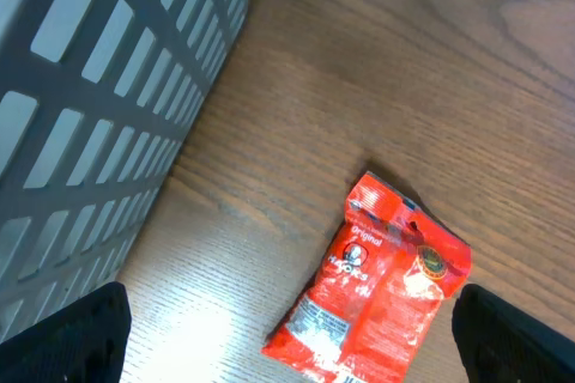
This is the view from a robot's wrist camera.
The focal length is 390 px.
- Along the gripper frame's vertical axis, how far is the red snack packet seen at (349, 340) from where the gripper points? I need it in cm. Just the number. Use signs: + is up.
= -16.9
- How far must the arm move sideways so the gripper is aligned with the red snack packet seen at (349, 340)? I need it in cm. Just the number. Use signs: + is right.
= +4.5
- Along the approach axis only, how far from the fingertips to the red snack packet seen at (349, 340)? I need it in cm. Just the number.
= 13.1
